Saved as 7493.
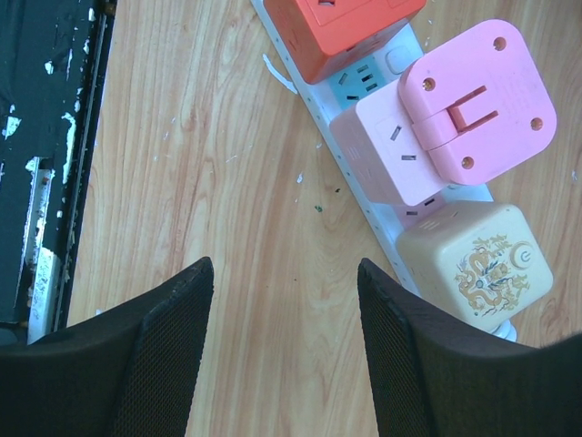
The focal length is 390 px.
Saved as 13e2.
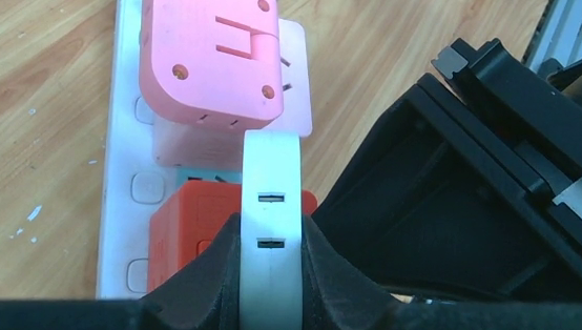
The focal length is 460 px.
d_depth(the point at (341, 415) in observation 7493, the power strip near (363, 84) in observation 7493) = 2.0 in
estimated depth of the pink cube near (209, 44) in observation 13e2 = 6.6 in
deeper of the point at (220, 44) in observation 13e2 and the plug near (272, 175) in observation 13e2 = The point at (220, 44) in observation 13e2
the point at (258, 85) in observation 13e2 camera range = 6.9 in
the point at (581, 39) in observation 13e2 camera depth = 21.0 in
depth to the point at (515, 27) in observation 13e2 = 18.7 in
